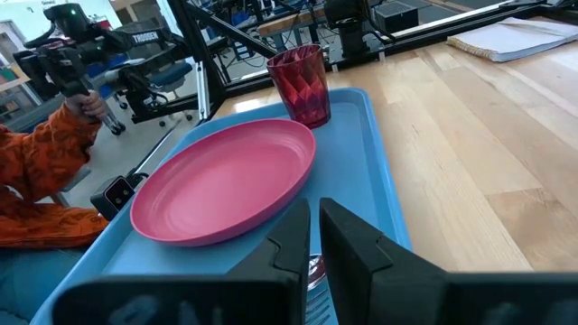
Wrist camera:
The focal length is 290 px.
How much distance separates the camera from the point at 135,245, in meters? 0.363 meters
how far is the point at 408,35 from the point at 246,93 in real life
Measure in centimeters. 42.8 centimeters
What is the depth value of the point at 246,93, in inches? 30.9 inches
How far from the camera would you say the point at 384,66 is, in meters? 0.635 meters
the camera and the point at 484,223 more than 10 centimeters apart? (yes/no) yes
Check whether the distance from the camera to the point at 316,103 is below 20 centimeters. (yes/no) no
